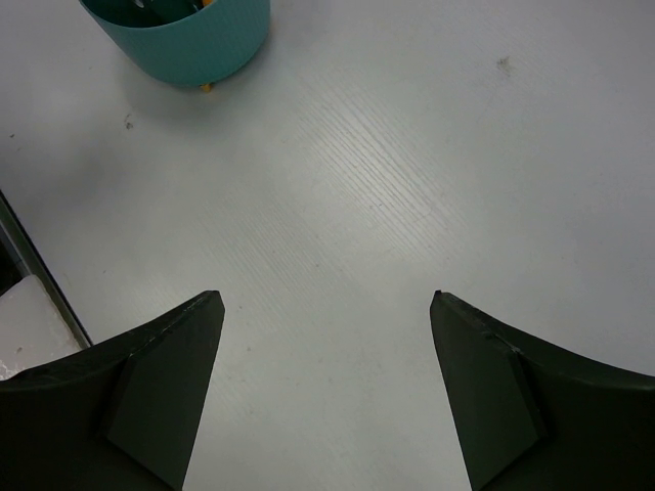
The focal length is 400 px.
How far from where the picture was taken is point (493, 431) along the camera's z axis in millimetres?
91

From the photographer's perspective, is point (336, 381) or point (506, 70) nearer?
point (336, 381)

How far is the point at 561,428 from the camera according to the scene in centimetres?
6.4

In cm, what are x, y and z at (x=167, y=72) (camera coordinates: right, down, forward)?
(-13.5, -14.8, 34.4)

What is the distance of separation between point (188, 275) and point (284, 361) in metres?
0.111

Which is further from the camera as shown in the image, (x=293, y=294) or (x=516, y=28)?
(x=516, y=28)

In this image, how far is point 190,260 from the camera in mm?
351

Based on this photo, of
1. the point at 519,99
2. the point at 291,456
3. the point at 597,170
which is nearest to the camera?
the point at 291,456

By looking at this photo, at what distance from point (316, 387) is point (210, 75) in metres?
0.278

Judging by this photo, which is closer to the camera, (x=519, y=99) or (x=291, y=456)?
(x=291, y=456)

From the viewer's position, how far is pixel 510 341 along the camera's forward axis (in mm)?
92

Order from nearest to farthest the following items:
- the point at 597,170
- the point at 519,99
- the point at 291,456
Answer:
1. the point at 291,456
2. the point at 597,170
3. the point at 519,99

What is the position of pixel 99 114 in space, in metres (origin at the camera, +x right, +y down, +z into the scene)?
(-0.222, -0.129, 0.395)

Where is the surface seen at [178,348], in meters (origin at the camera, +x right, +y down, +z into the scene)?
(-0.038, 0.028, 0.106)

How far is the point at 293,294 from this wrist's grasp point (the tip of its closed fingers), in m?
0.189

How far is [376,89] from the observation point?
367mm

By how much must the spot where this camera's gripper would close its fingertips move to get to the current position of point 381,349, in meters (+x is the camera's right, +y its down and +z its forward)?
(0.045, 0.062, 0.168)

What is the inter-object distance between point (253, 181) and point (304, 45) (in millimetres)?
145

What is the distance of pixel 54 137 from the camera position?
0.395 metres

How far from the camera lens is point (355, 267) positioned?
0.334 metres

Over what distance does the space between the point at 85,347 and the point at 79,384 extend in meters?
0.331

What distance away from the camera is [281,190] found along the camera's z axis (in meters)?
0.356

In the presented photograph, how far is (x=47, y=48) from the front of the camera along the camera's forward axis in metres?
0.421

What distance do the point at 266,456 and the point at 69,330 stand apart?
0.203m

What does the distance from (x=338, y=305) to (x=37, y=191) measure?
0.310 metres

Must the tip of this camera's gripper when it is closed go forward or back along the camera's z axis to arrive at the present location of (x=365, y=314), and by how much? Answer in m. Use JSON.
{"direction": "forward", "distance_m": 0.176}

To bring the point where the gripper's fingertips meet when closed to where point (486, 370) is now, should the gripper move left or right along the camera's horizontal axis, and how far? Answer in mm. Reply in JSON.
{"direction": "right", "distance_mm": 38}
